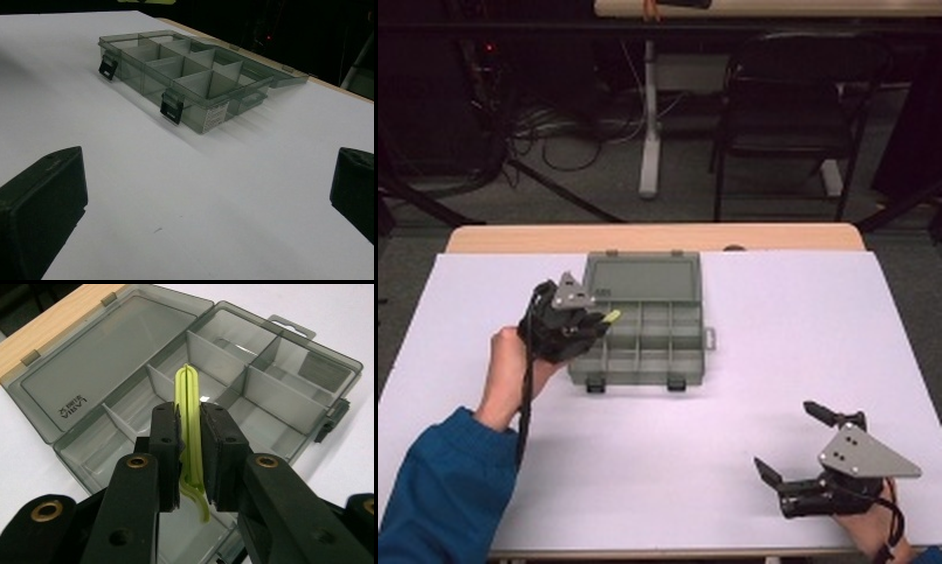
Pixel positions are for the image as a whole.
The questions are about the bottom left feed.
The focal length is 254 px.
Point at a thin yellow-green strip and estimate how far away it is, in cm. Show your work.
Position in the image: (190, 418)
Endpoints: (183, 365), (194, 500)
Apparent span = √((194 - 183)² + (500 - 365)²) = 135 px
True span ≈ 5.3 cm
Distance = focal length · true span / apparent span = 254 · 5.3 / 135 = 10.0 cm
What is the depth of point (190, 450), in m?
0.096
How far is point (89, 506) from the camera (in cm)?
7.0
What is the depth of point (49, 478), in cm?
21.3
